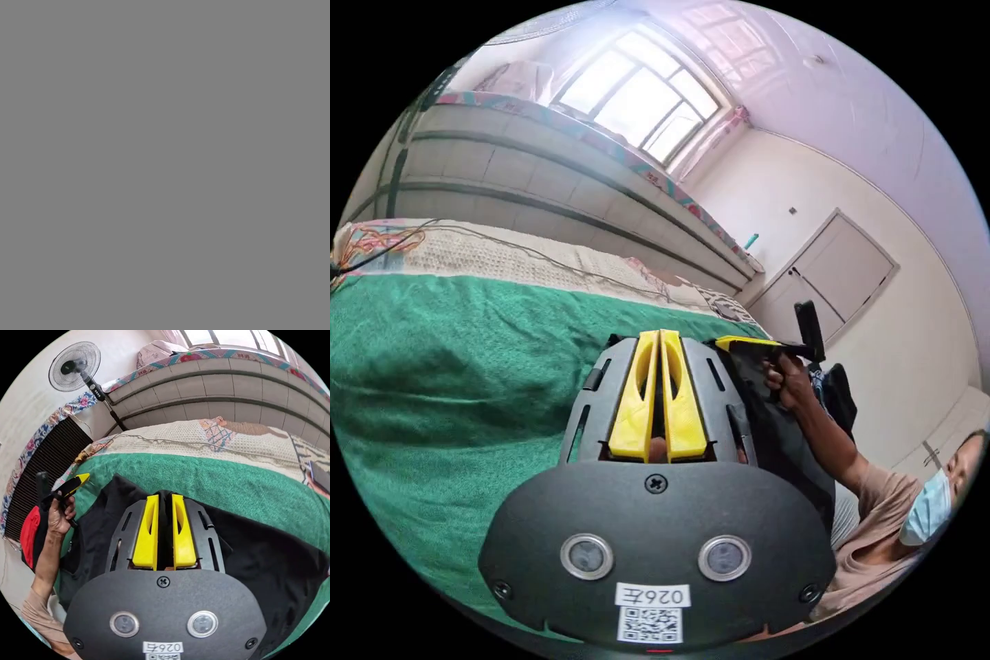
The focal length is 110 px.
Of the green bed cover at (232, 481) and point (157, 447), which one is farther from the camera?
point (157, 447)
For this image, is point (113, 414) less than 400 mm away from the camera?
nope
What's the distance to point (175, 508) from the camera position (mm)? Digits only.
101
So how far away from us is point (172, 448) in this picture (mm)? Digits only.
345
checking depth order, point (124, 466) or point (92, 426) nearer the camera?
point (124, 466)
